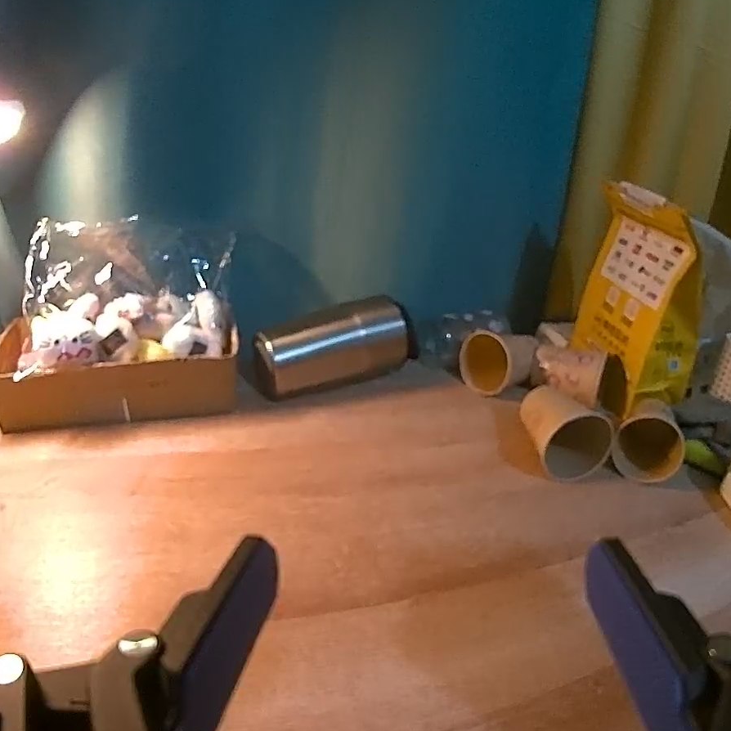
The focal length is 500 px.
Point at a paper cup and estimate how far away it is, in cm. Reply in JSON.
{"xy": [559, 418], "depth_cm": 43.6}
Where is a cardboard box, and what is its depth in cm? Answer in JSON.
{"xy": [114, 392], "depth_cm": 38.9}
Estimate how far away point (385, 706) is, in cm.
25.0
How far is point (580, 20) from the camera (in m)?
0.44
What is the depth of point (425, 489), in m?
0.42
